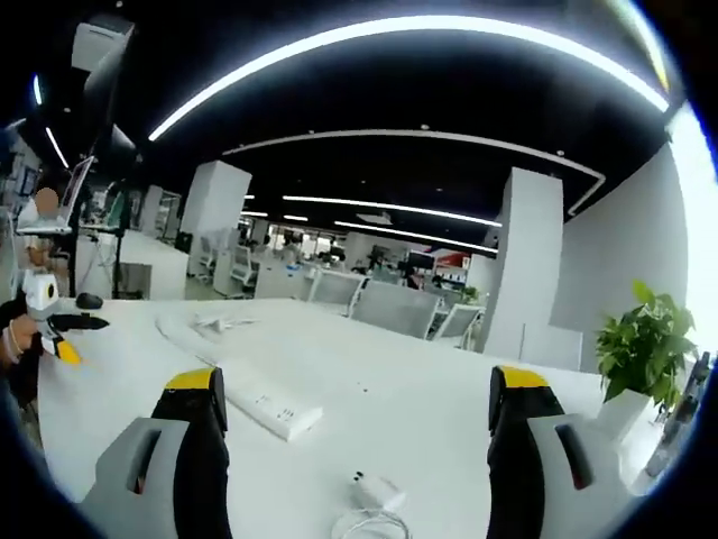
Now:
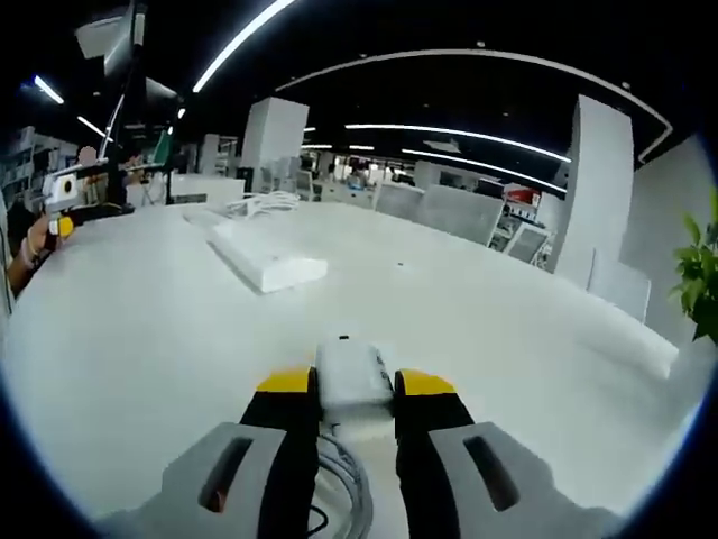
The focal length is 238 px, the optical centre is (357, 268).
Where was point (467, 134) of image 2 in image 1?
[400, 208]
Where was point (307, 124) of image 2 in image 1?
[248, 192]
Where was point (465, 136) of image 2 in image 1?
[397, 210]
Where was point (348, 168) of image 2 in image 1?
[281, 239]
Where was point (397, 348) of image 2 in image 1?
[388, 462]
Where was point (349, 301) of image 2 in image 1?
[346, 435]
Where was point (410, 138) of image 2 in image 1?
[343, 211]
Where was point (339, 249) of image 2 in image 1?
[315, 379]
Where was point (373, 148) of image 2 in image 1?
[306, 219]
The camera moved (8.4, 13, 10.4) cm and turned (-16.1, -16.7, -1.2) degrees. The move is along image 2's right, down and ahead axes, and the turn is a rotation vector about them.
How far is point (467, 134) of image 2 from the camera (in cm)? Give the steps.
Same point in image 1: (400, 208)
Lens distortion: too large to triangulate
Depth by eye ≈ 369.8 cm
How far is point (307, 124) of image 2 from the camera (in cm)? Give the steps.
Same point in image 1: (248, 192)
Lens distortion: too large to triangulate
Depth by eye ≈ 476.2 cm
